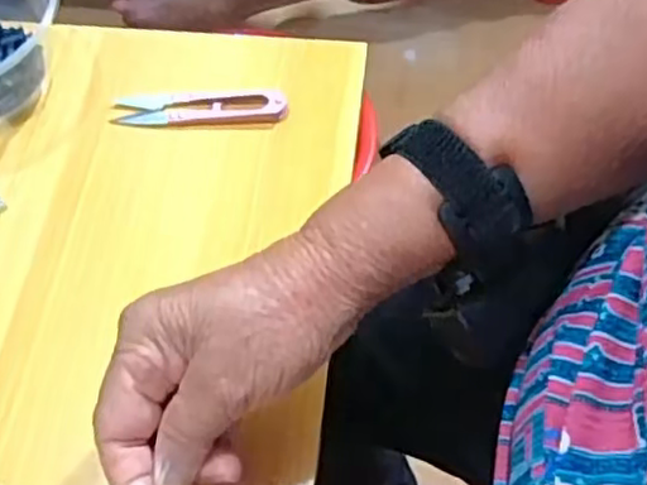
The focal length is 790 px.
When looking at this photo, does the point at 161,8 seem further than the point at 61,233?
Yes

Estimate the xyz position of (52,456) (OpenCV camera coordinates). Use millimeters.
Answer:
(-125, 99, 366)

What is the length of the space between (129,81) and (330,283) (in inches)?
9.44

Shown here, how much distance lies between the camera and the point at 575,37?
0.989 ft

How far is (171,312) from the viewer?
0.987 feet

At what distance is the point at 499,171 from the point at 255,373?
0.400 feet

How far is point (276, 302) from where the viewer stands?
0.989 ft

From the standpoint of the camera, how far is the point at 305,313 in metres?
0.303

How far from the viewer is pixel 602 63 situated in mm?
297

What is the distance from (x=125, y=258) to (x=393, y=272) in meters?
0.174

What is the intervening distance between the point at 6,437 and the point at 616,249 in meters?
0.289

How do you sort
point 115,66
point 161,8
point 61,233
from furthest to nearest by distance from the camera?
point 161,8, point 115,66, point 61,233

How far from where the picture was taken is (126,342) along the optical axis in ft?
0.995

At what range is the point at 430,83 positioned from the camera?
1173 millimetres

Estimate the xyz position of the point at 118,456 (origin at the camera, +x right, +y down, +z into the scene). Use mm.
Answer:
(-79, 82, 304)

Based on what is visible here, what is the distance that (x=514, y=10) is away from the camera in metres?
1.237

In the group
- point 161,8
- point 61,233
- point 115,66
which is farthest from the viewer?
point 161,8

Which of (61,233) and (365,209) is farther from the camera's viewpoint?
(61,233)

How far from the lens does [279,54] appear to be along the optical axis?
47.6 centimetres

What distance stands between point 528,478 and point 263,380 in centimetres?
11.5

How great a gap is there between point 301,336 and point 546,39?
0.149 meters

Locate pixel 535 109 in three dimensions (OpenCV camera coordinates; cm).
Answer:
(8.1, -5.1, 30.3)

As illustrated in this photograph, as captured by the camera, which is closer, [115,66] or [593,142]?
[593,142]
